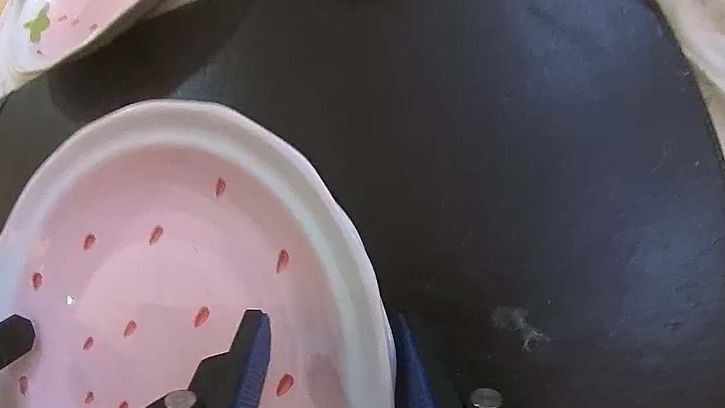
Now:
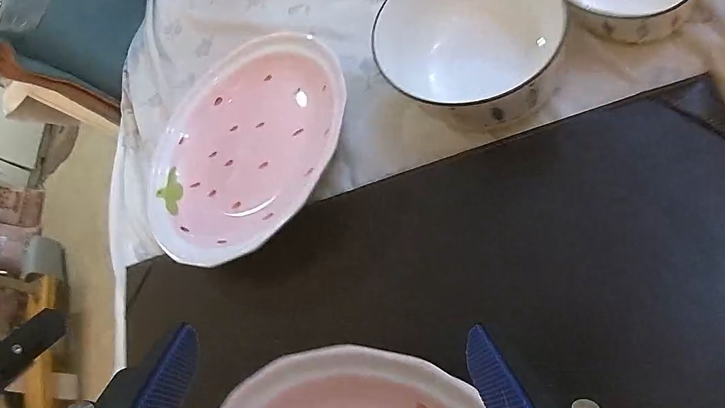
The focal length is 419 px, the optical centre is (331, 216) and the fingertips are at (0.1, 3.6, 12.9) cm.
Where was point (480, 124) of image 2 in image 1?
out of view
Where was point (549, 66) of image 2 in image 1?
out of view
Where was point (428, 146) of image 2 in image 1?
out of view
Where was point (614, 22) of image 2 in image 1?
out of view
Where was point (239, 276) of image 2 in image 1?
[78, 94]
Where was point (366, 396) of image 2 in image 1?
[162, 179]
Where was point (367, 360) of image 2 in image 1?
[164, 118]
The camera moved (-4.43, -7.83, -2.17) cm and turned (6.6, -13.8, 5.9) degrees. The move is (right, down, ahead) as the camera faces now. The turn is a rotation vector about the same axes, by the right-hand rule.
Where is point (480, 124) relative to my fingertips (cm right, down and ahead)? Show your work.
In image 1: out of view, so can't triangulate
Depth ≈ 20.0 cm
Right of the camera ≈ 7.6 cm
Down from the camera ≈ -4.7 cm
From the fingertips = (right, down, depth) - fingertips = (7.6, -4.7, 20.0) - (0.1, 3.6, 12.9) = (7.5, -8.3, 7.1) cm
Between the fingers? no
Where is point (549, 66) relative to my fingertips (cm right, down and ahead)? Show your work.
In image 1: out of view, so can't triangulate
Depth ≈ 16.3 cm
Right of the camera ≈ 9.9 cm
Down from the camera ≈ -6.8 cm
From the fingertips = (right, down, depth) - fingertips = (9.9, -6.8, 16.3) - (0.1, 3.6, 12.9) = (9.8, -10.4, 3.4) cm
Between the fingers? no
